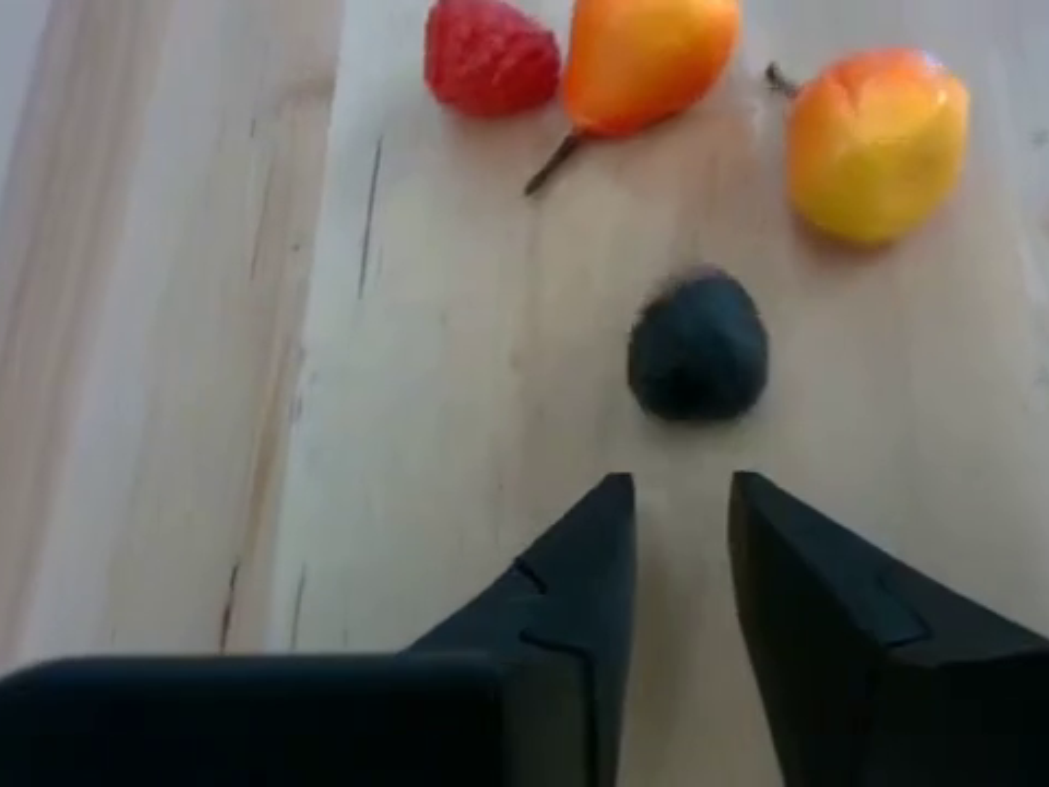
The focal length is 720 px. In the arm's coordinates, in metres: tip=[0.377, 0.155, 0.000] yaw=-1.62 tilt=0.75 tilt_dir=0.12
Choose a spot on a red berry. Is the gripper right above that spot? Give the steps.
Red berry: at (490, 47)
Spot straight below the gripper: (702, 519)
Gap right in the image ~ -0.034 m
Gap up in the image ~ 0.086 m
Image right, in the arm's axes = (cos(yaw), sin(yaw)) = (cos(-1.62), sin(-1.62)) = (-0.049, -0.999)
Image up, in the arm's axes = (-sin(yaw), cos(yaw)) = (0.999, -0.049)
Move = gap right * image right + gap up * image up = -0.034 * (-0.049, -0.999) + 0.086 * (0.999, -0.049) = (0.088, 0.030) m
Target = tip + move = (0.377, 0.155) + (0.088, 0.030) = (0.465, 0.185) m
Distance to move = sqrt(0.088**2 + 0.030**2) = 0.093 m
Lined up (within 0.02 m)? 0.093 >= 0.02, so no
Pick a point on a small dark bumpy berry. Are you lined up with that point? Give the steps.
Small dark bumpy berry: at (700, 342)
Spot straight below the gripper: (702, 519)
Gap right in the image ~ 0.002 m
Gap up in the image ~ 0.025 m
Image right, in the arm's axes = (cos(yaw), sin(yaw)) = (cos(-1.62), sin(-1.62)) = (-0.049, -0.999)
Image up, in the arm's axes = (-sin(yaw), cos(yaw)) = (0.999, -0.049)
Move = gap right * image right + gap up * image up = 0.002 * (-0.049, -0.999) + 0.025 * (0.999, -0.049) = (0.025, -0.003) m
Target = tip + move = (0.377, 0.155) + (0.025, -0.003) = (0.402, 0.152) m
Distance to move = sqrt(0.025**2 + (-0.003)**2) = 0.025 m
Lined up (within 0.02 m)? 0.025 >= 0.02, so no
